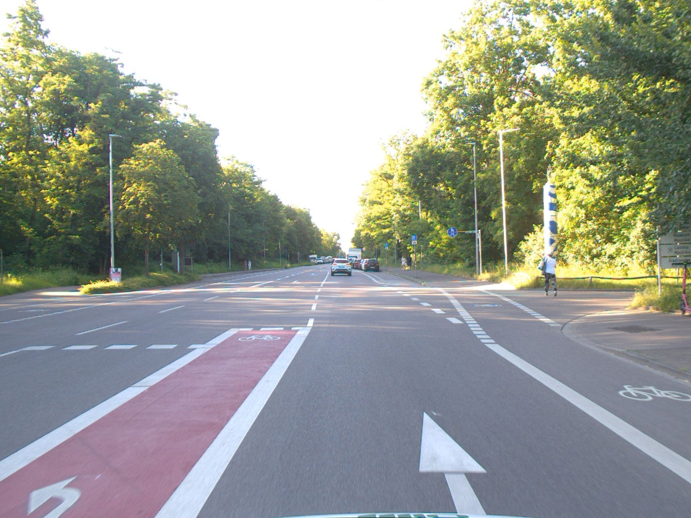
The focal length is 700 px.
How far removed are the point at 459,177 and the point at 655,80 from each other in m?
34.0

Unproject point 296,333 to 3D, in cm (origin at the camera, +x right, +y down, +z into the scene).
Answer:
(-96, 139, 1362)

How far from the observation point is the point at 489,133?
154 ft

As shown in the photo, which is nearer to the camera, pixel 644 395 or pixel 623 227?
pixel 644 395

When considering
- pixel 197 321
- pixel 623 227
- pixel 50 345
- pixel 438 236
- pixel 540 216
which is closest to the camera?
pixel 50 345

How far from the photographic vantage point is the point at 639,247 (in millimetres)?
33225

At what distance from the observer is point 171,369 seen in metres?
9.69

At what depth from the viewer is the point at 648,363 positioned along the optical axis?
33.0ft

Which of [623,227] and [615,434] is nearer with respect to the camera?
[615,434]

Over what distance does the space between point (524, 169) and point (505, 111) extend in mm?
3961

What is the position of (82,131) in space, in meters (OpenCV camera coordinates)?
(-22.63, -10.55, 61.15)

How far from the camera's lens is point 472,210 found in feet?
163

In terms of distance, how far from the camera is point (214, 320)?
17495 mm

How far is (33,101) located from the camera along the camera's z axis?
55750mm

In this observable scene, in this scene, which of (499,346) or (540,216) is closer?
(499,346)

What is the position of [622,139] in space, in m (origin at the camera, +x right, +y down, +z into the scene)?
(6.13, -2.52, 15.16)

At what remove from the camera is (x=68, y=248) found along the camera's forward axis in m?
54.4

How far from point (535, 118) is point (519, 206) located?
230 inches

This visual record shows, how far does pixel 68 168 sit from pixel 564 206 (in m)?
36.3

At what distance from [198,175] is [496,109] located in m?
22.3

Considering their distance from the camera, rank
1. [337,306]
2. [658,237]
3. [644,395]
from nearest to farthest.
1. [644,395]
2. [658,237]
3. [337,306]

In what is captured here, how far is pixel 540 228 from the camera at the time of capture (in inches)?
1729

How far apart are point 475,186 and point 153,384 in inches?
1564
